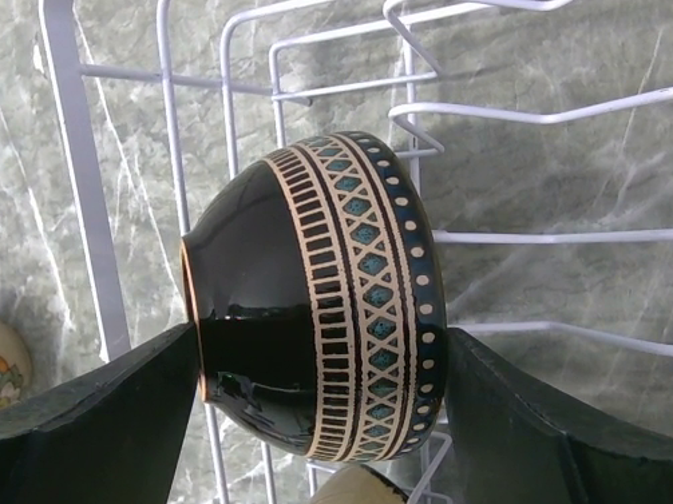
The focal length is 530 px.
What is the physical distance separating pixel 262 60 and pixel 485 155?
11.7 centimetres

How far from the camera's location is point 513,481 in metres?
0.087

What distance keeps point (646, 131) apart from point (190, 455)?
0.311 metres

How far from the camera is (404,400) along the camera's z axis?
137mm

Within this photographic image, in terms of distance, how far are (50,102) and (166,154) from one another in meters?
0.101

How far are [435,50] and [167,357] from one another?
166 mm

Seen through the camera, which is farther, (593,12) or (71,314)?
(71,314)

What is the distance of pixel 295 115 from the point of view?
25.6cm

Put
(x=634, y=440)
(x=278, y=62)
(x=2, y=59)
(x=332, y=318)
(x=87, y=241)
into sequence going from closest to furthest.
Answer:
(x=634, y=440)
(x=332, y=318)
(x=87, y=241)
(x=278, y=62)
(x=2, y=59)

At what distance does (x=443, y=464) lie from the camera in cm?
25.3

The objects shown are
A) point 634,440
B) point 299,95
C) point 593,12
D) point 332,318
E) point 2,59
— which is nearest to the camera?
point 634,440

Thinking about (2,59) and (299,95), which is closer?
(299,95)

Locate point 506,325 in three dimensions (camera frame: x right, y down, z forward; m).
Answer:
(0.073, 0.032, 0.226)

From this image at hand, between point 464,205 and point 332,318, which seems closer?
point 332,318

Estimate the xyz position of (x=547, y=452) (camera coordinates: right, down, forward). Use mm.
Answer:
(30, 28, 72)

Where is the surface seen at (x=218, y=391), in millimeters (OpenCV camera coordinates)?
(-33, 39, 146)

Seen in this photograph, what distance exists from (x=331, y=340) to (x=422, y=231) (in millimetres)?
38

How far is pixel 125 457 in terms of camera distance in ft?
0.324

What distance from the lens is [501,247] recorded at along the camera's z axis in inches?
8.76

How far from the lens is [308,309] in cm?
13.3

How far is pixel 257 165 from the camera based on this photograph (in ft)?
0.531

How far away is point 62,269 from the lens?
1.191 feet

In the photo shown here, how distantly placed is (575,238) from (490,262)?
0.035 m
